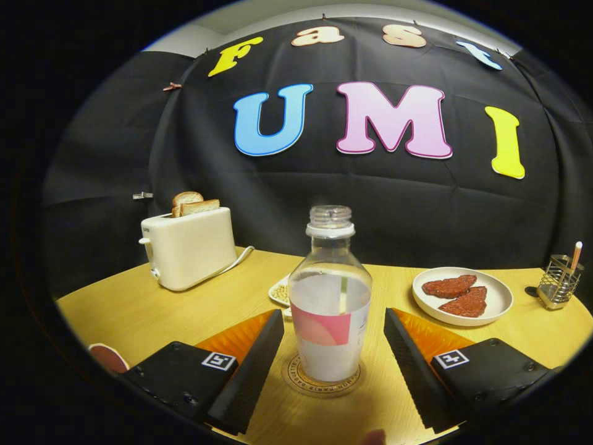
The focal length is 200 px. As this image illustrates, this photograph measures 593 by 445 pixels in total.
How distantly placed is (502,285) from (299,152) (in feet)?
2.145

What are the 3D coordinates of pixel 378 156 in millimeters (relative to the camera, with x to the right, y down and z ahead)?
(217, -213, 500)

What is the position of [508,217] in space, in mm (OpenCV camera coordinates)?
(623, -27, 354)

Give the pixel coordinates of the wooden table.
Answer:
(153, 309)

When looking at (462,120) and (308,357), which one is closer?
(308,357)

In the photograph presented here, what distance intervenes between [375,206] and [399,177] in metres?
0.117

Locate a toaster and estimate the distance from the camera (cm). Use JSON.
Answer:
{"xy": [189, 246], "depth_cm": 38.2}

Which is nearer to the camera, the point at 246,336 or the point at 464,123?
the point at 246,336

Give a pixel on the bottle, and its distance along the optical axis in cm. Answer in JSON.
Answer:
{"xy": [330, 296], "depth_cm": 10.9}

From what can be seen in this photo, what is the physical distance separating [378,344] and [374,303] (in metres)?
0.113

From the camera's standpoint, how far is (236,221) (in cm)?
73.2

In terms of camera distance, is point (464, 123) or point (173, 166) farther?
point (173, 166)

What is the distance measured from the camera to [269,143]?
0.626m

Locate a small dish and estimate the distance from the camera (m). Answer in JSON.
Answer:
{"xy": [279, 290], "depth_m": 0.341}

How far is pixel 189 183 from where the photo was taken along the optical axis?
81.9 cm

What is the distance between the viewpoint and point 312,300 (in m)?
0.112

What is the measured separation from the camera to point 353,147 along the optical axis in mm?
523

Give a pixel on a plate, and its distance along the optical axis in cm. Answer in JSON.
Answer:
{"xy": [496, 303], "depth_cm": 18.6}

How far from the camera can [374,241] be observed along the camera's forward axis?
550mm

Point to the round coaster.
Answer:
(323, 388)

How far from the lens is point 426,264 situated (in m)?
0.496

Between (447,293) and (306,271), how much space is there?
0.308 meters

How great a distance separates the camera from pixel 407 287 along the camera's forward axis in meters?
0.330
